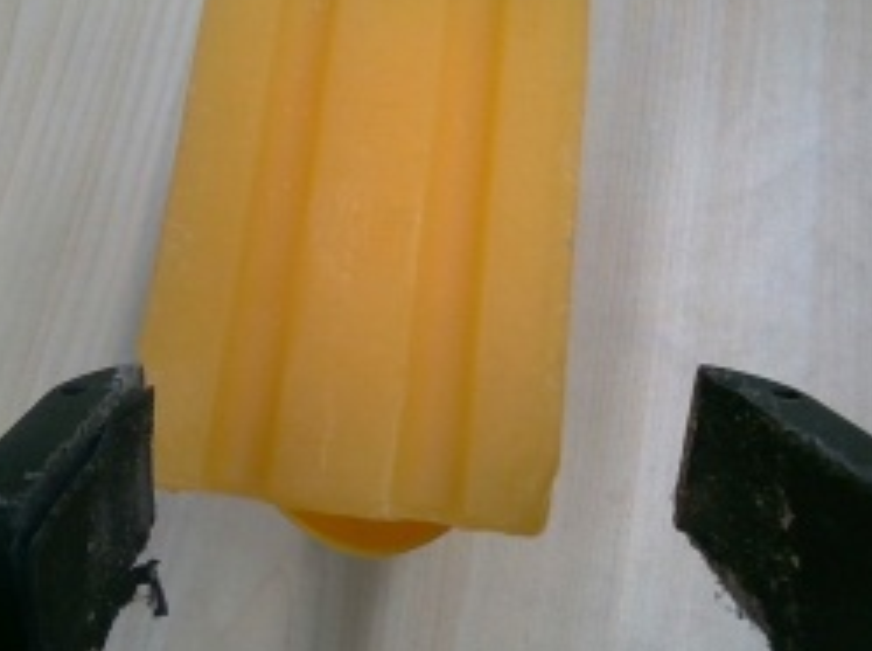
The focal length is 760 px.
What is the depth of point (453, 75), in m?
0.134
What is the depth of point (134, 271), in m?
0.224
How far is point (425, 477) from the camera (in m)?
0.119
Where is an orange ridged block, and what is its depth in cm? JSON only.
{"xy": [358, 320], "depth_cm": 12.5}
